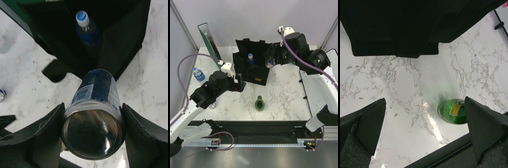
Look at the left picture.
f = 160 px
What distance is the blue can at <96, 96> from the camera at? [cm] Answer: around 13 cm
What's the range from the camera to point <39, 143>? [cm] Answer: around 8 cm
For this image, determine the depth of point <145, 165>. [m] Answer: around 0.08 m
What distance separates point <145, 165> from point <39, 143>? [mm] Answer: around 55 mm
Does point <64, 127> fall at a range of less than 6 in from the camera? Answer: yes
